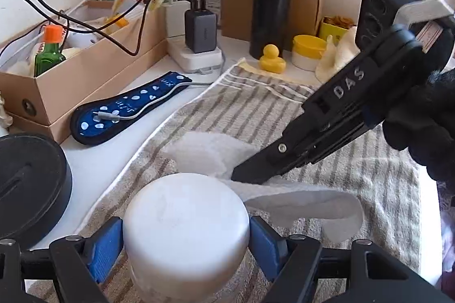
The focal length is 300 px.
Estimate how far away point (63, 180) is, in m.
0.272
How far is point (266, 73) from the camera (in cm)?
46.0
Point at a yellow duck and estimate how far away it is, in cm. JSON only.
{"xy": [271, 59], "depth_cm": 46.7}
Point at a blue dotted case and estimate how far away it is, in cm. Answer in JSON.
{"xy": [124, 107], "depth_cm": 38.7}
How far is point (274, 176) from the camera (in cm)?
19.8
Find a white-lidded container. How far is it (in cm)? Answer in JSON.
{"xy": [184, 224], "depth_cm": 12.1}
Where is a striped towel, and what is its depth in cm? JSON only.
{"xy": [370, 172], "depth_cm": 29.6}
